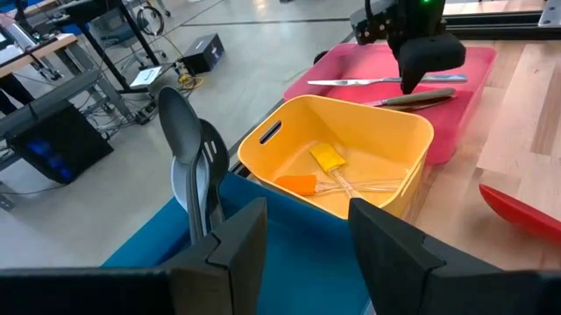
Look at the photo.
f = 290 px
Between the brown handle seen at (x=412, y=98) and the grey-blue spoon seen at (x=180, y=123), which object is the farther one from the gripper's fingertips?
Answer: The brown handle.
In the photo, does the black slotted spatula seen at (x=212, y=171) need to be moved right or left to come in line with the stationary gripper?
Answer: Right.
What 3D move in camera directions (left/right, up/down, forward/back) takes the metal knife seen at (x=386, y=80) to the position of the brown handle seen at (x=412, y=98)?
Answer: 3.1 cm to the right / 3.4 cm down / 2.6 cm back.
